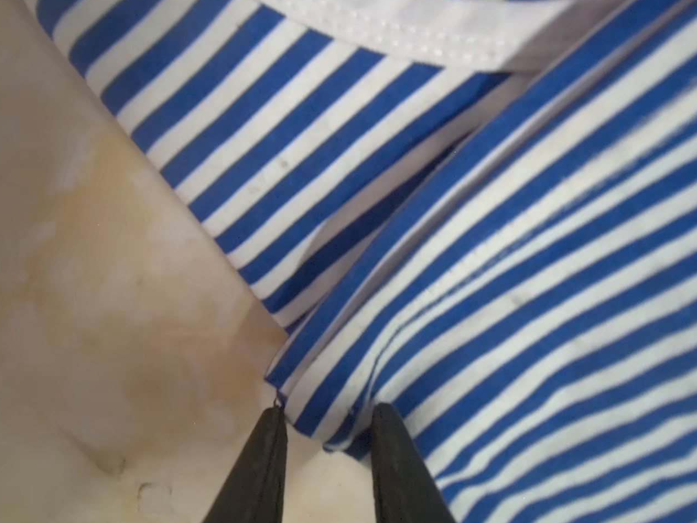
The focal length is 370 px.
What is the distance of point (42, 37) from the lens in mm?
75

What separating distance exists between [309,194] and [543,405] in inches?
3.02

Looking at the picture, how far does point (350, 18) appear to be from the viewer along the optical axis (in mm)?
71

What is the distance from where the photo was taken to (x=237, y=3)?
7.0 cm

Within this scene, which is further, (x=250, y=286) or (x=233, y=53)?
(x=250, y=286)

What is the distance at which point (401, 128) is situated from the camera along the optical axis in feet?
0.262

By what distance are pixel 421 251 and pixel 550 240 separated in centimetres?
2.9

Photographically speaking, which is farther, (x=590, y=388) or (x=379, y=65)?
(x=590, y=388)

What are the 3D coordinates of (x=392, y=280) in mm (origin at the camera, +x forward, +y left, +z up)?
(85, -9, -4)

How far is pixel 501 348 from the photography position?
95mm

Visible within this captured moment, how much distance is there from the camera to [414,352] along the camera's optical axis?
0.316 feet

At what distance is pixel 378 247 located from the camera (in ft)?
0.271

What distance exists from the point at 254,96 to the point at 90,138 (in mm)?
43

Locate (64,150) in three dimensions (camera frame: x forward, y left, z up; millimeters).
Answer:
(85, 70, 26)

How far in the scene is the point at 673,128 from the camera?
74 millimetres

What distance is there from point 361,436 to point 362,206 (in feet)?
0.182

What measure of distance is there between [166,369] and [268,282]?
0.042 metres

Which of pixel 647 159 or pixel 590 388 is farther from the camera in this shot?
pixel 590 388

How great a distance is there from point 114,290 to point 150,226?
0.069ft

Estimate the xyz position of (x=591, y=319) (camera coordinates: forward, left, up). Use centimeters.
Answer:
(9.2, -5.6, -1.2)

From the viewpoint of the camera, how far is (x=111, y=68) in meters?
0.075
